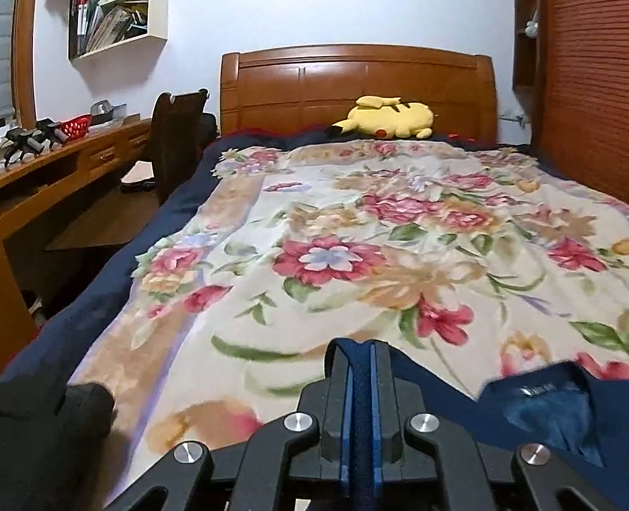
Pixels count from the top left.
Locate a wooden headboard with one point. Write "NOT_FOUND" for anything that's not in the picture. [355, 81]
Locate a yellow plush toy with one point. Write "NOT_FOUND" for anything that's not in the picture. [390, 118]
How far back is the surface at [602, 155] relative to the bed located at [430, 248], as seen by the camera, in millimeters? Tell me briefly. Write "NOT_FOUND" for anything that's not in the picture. 289 millimeters.
